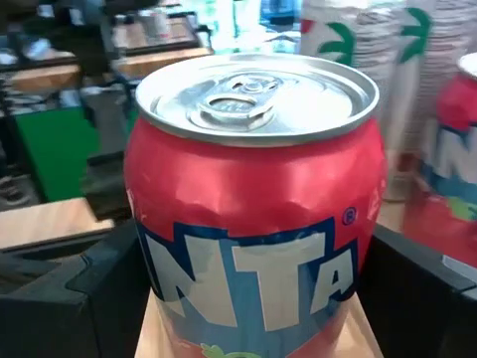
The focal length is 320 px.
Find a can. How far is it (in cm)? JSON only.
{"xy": [254, 165], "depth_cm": 6.0}
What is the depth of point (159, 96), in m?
0.072
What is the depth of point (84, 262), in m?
0.071
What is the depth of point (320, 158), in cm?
6.1
